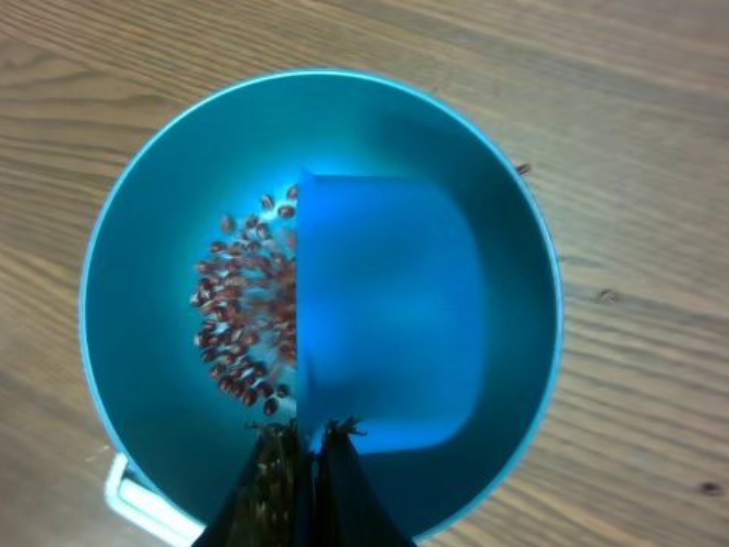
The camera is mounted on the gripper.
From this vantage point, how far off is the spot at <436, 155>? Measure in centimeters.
The spot at <436, 155> sits about 18.6 cm away.
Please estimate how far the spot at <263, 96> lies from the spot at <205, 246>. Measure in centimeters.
Looks like 7.8 cm.
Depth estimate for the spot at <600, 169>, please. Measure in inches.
Roughly 10.3 in.
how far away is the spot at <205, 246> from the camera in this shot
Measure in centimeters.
Maybe 22.0 cm.
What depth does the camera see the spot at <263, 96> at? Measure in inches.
Roughly 6.9 in from the viewpoint.
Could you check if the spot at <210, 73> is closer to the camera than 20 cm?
No.
